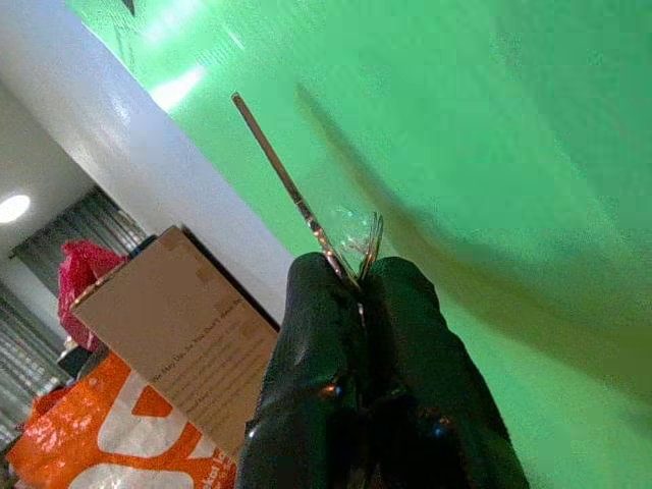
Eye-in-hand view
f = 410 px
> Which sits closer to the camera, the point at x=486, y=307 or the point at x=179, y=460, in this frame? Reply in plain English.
Looks like the point at x=486, y=307.
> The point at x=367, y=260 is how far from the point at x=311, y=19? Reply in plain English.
Around 5.6 cm.
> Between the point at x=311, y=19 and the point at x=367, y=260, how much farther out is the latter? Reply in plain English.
About 2.3 cm further away.
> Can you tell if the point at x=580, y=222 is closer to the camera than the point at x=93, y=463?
yes
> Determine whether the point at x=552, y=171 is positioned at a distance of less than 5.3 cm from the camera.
no
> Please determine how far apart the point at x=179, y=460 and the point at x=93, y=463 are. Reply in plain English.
Around 13.3 cm, point to point.
